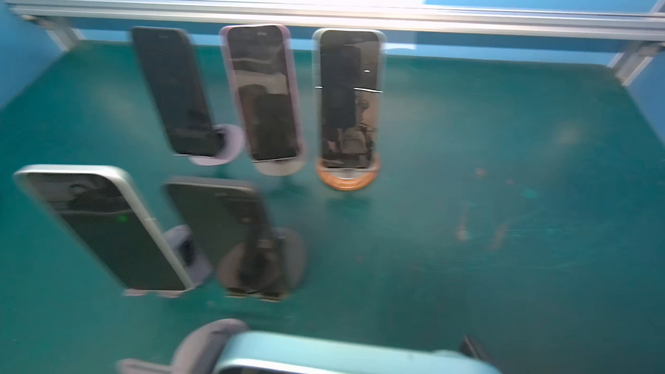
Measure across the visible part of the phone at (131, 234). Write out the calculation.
True size ≈ 14.6 cm
Opposite edges: (58, 164), (188, 289)
Apparent size = √((188 - 58)² + (289 - 164)²) = 180 px
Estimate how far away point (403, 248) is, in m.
0.334
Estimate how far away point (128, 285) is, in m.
0.275
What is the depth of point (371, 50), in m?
0.280
